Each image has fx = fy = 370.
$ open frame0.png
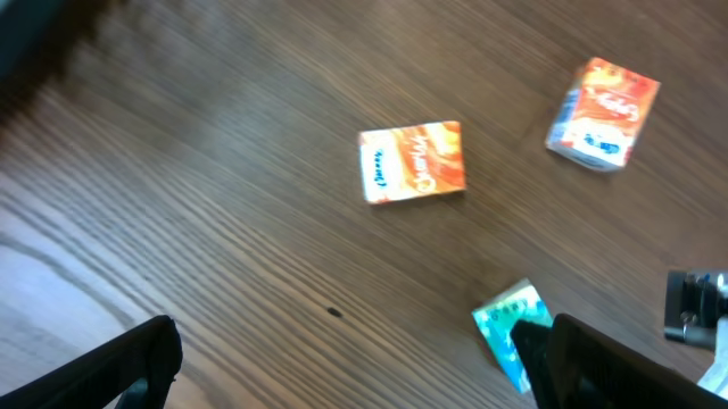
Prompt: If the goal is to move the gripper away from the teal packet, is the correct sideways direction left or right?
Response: left

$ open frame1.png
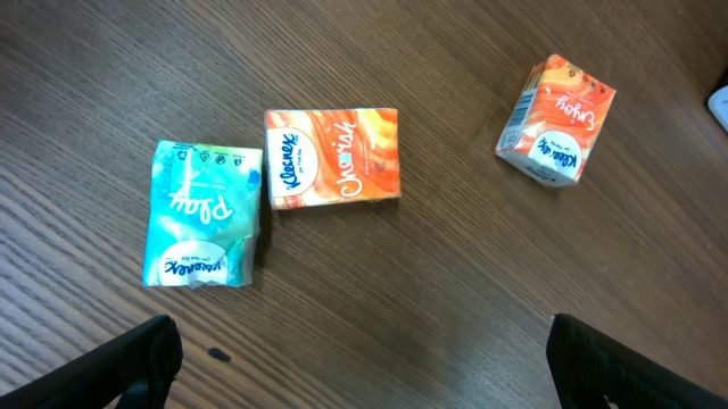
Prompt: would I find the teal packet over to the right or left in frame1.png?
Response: left

